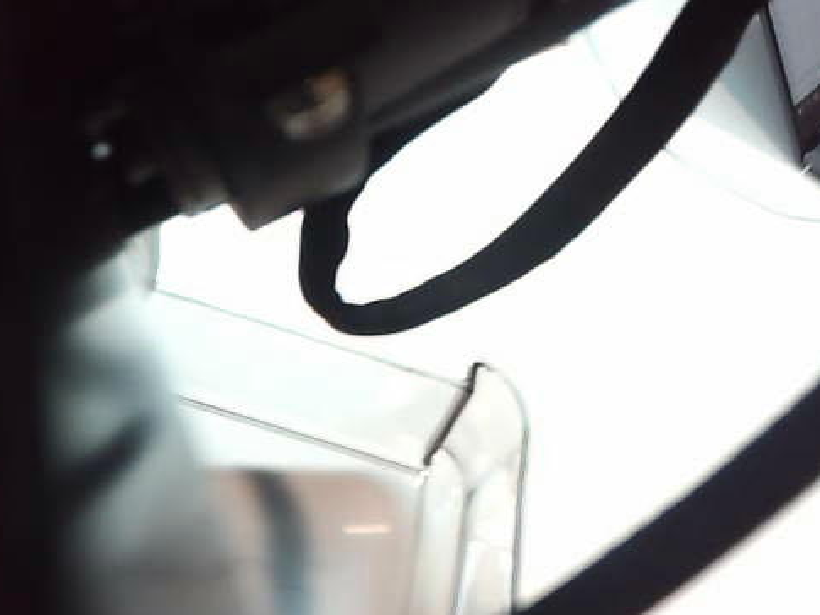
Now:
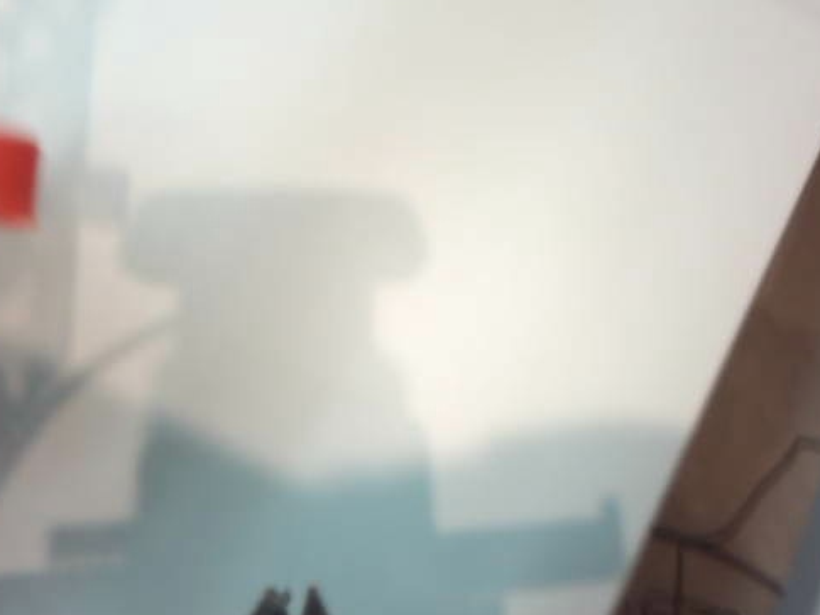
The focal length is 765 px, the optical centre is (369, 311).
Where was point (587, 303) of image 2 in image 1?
out of view
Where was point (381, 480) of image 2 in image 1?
out of view
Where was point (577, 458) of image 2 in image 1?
out of view
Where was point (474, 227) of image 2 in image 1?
out of view
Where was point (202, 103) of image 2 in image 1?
[559, 543]
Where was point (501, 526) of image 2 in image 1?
out of view
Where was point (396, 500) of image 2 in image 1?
out of view
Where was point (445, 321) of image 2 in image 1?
out of view
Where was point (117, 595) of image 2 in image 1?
out of view
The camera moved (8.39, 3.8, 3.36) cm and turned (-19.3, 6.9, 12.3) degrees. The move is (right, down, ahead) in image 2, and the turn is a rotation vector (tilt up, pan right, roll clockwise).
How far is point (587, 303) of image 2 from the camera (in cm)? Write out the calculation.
Match in image 1: out of view, so can't triangulate
Depth ≈ 23.0 cm
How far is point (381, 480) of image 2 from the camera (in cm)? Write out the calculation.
Match in image 1: out of view, so can't triangulate
Depth ≈ 20.3 cm
